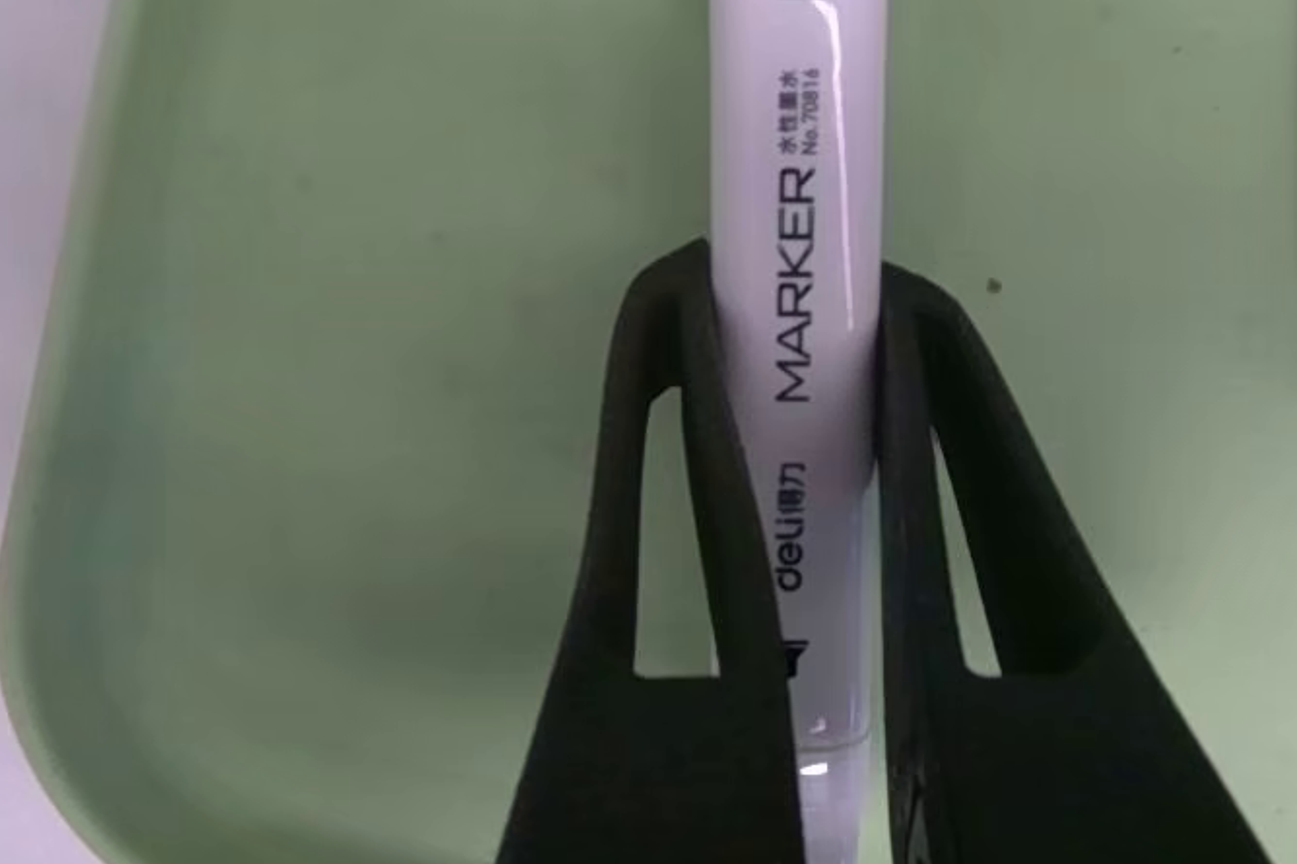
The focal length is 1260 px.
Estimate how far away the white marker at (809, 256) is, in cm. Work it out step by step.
Actual span ≈ 1.9 cm
Endpoints: (713, 256), (880, 256)
Span in pixels = 880 - 713 = 167 px
Distance = focal length × actual span / span in pixels = 1260 × 1.9 / 167 = 14.3 cm
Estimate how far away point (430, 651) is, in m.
0.14
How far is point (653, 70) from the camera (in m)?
0.13
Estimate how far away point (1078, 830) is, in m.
0.09
